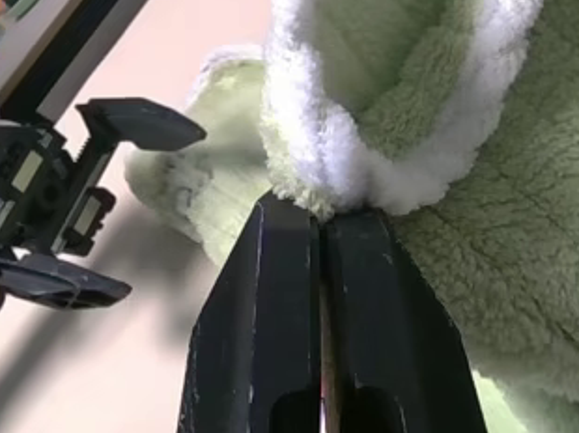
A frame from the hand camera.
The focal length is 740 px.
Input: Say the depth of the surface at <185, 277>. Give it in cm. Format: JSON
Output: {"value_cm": 35.4}
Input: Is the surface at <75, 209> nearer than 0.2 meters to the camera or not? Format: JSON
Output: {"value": false}
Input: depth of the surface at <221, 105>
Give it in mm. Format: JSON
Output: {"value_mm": 395}
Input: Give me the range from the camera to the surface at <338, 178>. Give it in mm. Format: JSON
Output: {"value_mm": 112}
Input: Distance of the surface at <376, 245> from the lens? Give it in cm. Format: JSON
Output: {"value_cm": 10.4}
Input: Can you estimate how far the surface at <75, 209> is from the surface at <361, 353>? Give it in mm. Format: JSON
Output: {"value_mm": 281}
